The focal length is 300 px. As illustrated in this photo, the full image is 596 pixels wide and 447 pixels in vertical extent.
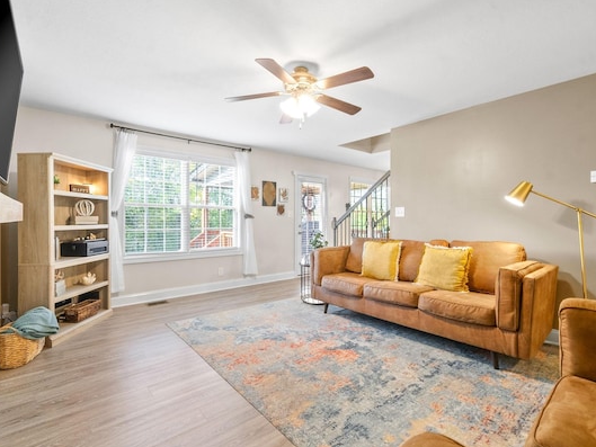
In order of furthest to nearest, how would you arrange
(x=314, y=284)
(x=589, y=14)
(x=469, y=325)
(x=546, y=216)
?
1. (x=314, y=284)
2. (x=546, y=216)
3. (x=469, y=325)
4. (x=589, y=14)

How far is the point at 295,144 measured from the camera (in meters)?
4.95

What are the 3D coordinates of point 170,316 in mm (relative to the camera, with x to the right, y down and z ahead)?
(-1452, 1062, 3455)

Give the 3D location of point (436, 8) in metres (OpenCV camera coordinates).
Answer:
(0.81, -1.26, 1.78)

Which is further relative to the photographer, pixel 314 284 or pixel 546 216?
pixel 314 284

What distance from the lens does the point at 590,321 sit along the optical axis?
134 centimetres

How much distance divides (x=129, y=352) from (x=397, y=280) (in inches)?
103

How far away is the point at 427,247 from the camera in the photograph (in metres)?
3.11

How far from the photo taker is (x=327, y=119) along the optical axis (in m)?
3.75

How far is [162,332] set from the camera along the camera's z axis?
9.82 ft

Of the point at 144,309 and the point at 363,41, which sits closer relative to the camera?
the point at 363,41

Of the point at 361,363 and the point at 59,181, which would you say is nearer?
the point at 361,363

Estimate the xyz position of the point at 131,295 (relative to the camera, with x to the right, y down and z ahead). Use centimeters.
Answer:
(-218, 94, 394)

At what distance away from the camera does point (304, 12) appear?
5.86 ft

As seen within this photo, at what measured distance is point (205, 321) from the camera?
10.8 ft

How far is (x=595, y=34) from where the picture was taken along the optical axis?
2.05 metres

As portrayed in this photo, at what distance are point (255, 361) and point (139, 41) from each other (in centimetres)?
249

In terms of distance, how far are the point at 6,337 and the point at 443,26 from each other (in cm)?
372

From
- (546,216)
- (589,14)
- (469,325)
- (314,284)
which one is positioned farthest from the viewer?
(314,284)

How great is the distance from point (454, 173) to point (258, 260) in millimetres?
3256

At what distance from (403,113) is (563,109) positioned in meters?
1.41

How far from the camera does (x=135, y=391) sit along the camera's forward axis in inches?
78.3

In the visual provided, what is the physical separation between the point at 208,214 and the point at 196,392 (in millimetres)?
3080
